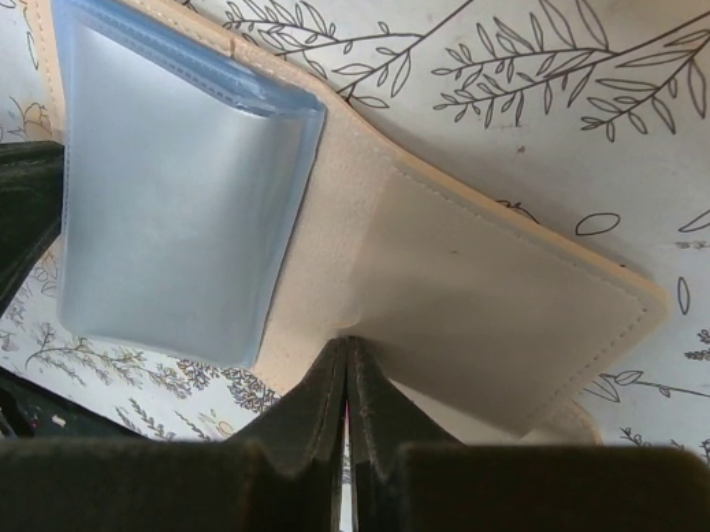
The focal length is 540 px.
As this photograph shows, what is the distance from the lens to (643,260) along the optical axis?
10.3 centimetres

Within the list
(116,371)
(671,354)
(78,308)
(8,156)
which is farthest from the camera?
(116,371)

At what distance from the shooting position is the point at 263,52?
116 mm

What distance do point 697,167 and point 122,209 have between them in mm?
129

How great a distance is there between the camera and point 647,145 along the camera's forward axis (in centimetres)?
9.2

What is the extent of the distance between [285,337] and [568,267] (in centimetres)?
8.6

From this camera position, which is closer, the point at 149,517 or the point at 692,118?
the point at 149,517

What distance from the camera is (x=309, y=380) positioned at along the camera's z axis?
108 mm

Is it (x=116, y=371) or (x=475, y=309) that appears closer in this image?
(x=475, y=309)

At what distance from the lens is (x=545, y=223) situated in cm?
10.8

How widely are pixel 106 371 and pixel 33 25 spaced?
0.487 feet

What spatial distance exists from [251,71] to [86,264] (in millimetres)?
79

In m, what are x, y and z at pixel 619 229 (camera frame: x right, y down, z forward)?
(0.050, -0.007, 0.102)

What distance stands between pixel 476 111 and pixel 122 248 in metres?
0.101

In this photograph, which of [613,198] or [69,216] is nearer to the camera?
[613,198]

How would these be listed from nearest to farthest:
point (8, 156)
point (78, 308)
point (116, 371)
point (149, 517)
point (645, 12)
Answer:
point (149, 517), point (645, 12), point (8, 156), point (78, 308), point (116, 371)

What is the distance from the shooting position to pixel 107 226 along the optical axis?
0.477ft

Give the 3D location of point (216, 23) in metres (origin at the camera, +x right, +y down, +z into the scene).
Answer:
(-0.030, -0.053, 0.118)

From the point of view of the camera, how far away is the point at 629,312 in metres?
0.108

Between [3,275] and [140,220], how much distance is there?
0.139 feet

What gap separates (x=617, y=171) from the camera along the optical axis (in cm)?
9.7

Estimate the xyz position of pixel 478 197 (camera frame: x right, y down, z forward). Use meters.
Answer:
(0.025, -0.014, 0.111)

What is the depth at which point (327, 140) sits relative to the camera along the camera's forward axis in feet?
0.389
